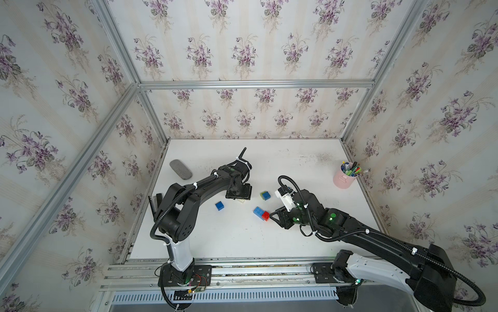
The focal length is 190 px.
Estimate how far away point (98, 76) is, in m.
0.74
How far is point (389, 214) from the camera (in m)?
0.90
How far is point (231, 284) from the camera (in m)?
0.73
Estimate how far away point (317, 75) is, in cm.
96.5
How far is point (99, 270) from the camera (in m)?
0.72
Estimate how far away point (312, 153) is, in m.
1.15
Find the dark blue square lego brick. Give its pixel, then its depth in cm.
(266, 195), 93.1 cm
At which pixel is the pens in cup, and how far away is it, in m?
(348, 168), 0.964 m
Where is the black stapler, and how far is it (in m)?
(156, 201), 0.914 m
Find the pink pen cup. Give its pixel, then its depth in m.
(341, 181), 0.947 m
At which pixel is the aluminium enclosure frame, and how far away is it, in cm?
(47, 214), 50.4 cm
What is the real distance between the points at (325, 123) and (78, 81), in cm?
118.8
